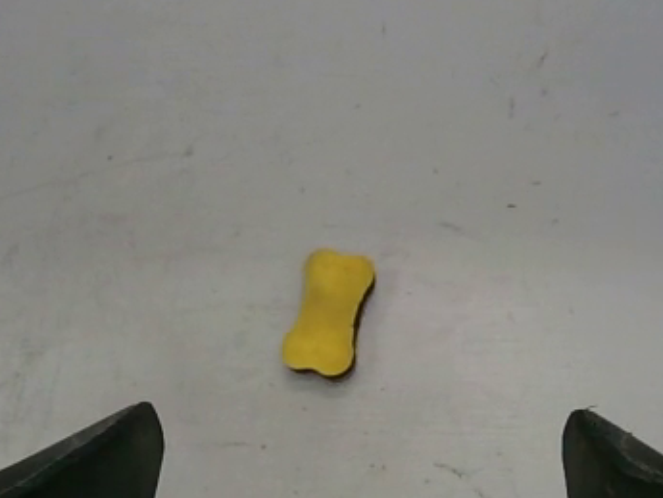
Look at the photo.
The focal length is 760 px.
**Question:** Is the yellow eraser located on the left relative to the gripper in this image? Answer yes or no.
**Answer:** yes

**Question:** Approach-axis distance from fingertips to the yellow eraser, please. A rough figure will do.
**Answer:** 197 mm

